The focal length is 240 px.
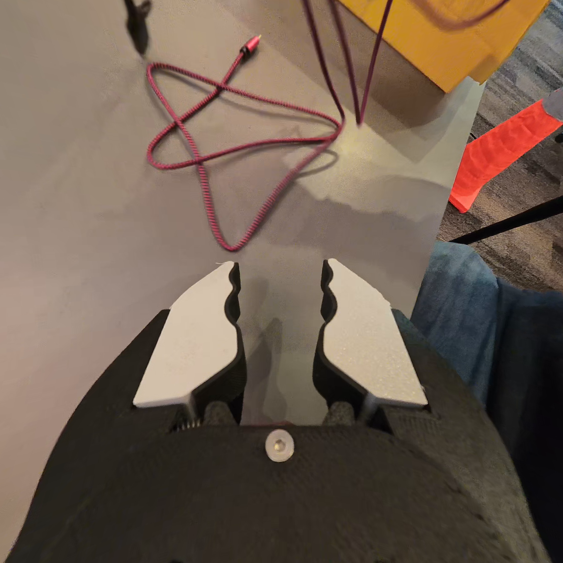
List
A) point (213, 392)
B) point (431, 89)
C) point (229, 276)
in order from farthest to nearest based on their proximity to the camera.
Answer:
point (431, 89) → point (229, 276) → point (213, 392)

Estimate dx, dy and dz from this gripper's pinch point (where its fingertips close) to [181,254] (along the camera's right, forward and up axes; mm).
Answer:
(-71, 25, 8)

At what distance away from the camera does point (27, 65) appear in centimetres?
16.8

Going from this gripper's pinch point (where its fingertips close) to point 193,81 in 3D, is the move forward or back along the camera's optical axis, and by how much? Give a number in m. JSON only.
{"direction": "forward", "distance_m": 0.057}

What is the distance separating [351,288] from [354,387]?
0.152 feet

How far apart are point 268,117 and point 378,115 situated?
0.394 feet

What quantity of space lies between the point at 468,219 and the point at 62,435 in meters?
1.64

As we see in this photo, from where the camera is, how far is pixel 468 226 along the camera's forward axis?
1246 mm

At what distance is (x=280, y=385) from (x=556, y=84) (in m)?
3.13

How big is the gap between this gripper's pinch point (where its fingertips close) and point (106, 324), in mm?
116

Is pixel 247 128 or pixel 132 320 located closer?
pixel 132 320

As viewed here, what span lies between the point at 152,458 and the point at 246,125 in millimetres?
232

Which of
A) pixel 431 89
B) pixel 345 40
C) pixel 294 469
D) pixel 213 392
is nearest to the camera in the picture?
pixel 294 469

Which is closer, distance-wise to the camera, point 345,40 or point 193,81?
point 193,81

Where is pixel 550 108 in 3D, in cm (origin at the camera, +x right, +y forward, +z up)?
(98.2, 86.2, 63.3)

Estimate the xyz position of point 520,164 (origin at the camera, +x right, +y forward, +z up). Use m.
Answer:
(1.497, 1.482, 0.733)

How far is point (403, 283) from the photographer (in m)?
0.21

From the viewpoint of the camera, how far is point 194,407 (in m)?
0.06

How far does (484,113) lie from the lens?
150.5 cm

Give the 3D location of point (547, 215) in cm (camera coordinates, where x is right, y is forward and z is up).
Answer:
(57.0, 50.6, 14.2)

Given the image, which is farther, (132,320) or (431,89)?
(431,89)

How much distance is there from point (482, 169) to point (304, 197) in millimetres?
1348

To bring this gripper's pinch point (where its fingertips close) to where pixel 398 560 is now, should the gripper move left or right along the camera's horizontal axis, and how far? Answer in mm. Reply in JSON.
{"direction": "right", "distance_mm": 18}

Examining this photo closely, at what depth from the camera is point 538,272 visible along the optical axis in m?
1.31

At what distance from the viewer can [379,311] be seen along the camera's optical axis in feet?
0.29

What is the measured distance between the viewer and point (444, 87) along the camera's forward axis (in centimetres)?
27.5

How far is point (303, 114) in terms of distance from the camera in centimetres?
22.2
